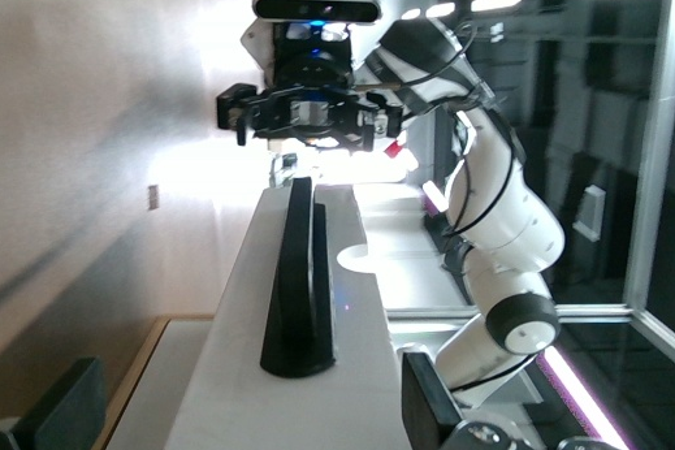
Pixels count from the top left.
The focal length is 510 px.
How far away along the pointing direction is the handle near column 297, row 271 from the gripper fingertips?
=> 0.078 meters
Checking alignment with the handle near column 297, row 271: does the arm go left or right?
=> right
